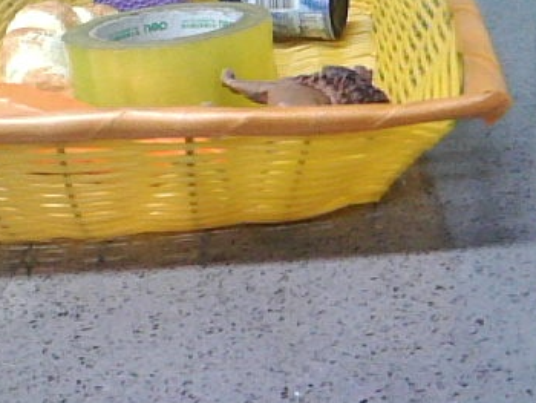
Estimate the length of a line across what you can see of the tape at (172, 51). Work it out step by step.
True size ≈ 10.4 cm
Edge pixels: (70, 57), (273, 52)
Size in the image = √((273 − 70)² + (57 − 52)²) = 203 px
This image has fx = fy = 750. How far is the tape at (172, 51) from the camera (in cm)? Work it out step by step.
Distance = focal length × true size / size in the image = 750 × 10.4 / 203 = 38.4 cm
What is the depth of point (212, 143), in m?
0.270
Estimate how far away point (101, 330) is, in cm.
27.0
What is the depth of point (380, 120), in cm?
25.7
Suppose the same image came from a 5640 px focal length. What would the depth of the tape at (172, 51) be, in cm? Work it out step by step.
Distance = focal length × true size / size in the image = 5640 × 10.4 / 203 = 288.9 cm
